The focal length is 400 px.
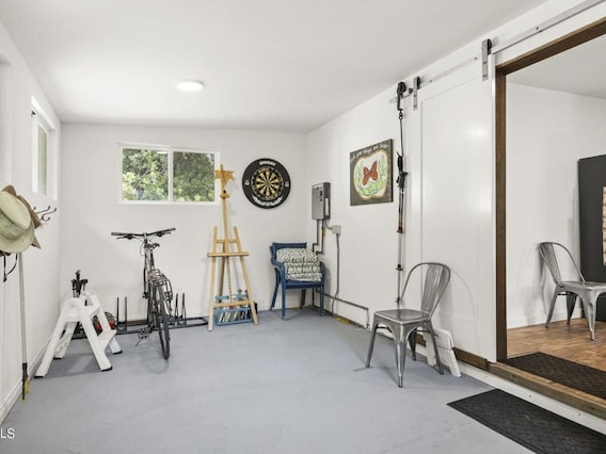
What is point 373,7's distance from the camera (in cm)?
261

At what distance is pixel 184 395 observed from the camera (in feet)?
9.54

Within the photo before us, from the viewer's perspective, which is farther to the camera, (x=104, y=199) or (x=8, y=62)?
(x=104, y=199)

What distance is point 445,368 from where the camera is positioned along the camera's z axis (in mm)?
3305

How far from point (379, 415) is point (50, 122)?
14.4 ft

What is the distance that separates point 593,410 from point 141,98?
4619 mm

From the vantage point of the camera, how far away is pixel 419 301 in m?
3.70

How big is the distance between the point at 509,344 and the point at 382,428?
186 centimetres

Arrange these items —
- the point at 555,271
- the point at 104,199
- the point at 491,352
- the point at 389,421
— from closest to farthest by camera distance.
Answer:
the point at 389,421 → the point at 491,352 → the point at 555,271 → the point at 104,199

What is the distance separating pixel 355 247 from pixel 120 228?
3.07 m

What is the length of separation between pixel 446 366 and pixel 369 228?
1.73m

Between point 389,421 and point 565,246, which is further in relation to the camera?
point 565,246

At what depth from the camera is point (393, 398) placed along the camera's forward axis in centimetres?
279

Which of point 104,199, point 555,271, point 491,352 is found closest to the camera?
point 491,352

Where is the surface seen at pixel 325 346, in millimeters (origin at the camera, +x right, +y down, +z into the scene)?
(229, 1194, 4024)

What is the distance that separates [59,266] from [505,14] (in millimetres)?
5264

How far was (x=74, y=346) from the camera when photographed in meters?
4.21

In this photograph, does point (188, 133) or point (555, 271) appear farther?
point (188, 133)

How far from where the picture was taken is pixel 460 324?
3252 mm

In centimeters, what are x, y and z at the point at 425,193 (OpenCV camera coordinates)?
(110, -30, 363)

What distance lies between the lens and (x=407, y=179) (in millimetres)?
3874

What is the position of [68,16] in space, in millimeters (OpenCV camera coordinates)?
(-1524, -1372, 2666)

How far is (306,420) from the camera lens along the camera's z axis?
250cm
